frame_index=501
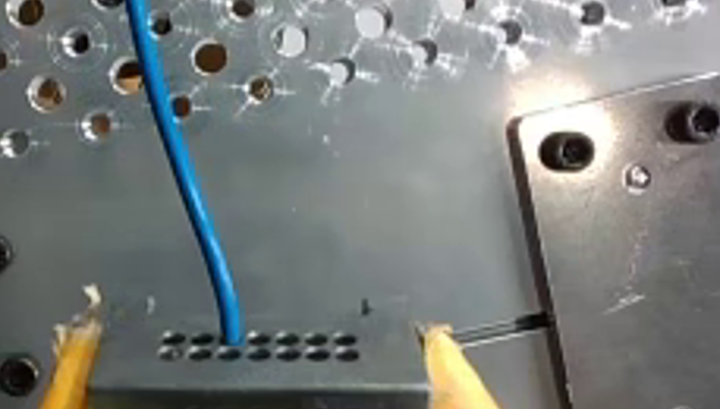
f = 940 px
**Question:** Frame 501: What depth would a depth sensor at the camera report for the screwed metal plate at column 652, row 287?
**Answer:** approximately 23.8 centimeters

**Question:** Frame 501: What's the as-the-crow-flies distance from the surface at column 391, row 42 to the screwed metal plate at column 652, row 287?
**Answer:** approximately 8.6 centimeters

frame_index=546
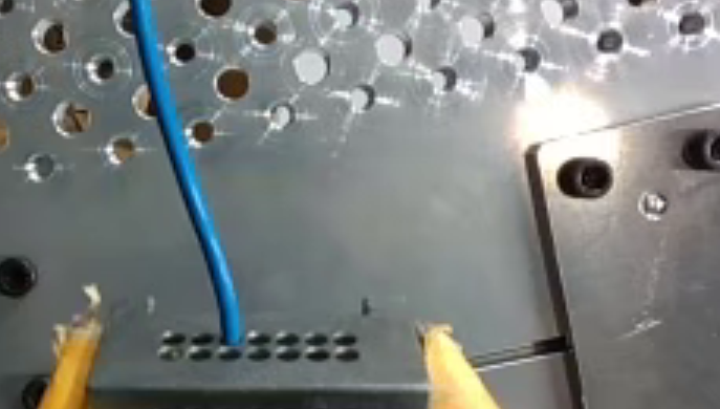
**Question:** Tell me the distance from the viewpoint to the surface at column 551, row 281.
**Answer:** approximately 24.1 centimeters

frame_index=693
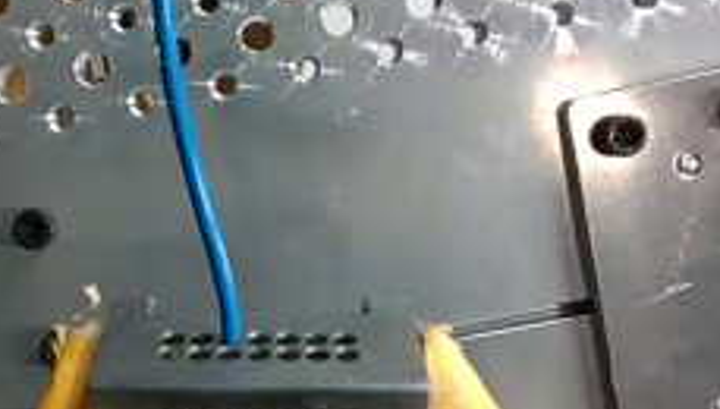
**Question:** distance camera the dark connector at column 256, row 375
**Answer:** approximately 11.4 centimeters

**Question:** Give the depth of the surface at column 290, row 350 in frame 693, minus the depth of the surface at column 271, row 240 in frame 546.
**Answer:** -11.2 centimeters

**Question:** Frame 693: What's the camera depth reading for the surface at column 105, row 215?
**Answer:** approximately 22.4 centimeters

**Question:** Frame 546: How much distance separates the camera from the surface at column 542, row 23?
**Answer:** approximately 23.7 centimeters

